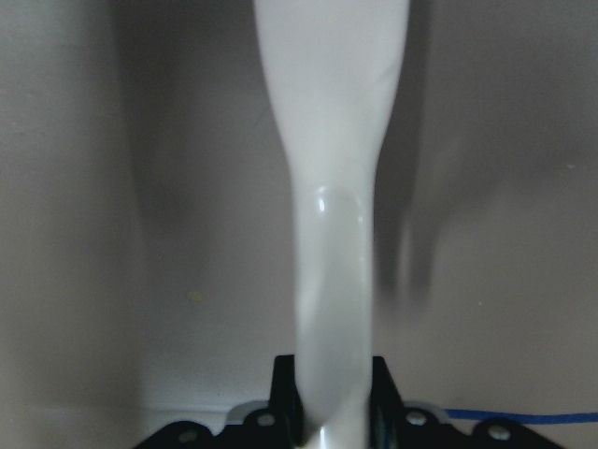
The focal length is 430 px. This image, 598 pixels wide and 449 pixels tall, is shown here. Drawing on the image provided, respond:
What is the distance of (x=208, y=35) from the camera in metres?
0.161

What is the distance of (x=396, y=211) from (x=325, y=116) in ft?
0.268

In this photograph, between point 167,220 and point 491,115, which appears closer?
point 491,115

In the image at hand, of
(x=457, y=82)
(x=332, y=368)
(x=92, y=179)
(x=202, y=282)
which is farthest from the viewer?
(x=202, y=282)

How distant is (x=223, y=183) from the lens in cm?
19.3

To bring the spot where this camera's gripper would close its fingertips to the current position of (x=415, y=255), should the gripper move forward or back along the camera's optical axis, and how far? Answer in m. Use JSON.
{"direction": "forward", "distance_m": 0.053}

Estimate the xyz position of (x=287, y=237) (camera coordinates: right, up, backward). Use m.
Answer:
(-0.007, -0.005, -0.207)

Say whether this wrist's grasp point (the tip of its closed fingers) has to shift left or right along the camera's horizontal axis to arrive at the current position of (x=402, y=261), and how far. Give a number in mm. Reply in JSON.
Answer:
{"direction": "right", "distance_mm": 38}

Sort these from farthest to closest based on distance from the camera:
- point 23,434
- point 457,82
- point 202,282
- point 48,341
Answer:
point 23,434 > point 48,341 > point 202,282 > point 457,82

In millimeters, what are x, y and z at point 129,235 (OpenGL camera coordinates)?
(-83, -4, -208)

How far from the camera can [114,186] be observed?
194 mm

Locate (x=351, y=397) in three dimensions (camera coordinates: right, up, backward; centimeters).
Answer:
(1.6, -5.4, -13.6)

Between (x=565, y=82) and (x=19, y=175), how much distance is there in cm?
23.2

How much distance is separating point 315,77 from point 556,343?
0.698ft

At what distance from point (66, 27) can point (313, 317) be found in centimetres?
13.9

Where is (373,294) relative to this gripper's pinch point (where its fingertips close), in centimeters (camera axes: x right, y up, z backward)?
(2.5, 2.2, -6.6)

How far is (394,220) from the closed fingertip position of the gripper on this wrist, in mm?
80

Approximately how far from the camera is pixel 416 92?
0.171 m

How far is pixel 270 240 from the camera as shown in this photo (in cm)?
20.9

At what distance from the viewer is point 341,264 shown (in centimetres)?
13.4

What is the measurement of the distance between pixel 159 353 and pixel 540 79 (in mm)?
233

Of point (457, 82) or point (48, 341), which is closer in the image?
point (457, 82)

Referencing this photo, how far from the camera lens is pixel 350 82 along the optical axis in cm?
13.0

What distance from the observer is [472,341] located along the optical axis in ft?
0.802

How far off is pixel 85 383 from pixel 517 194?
0.869ft

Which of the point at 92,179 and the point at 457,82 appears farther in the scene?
the point at 92,179

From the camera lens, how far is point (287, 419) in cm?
11.6
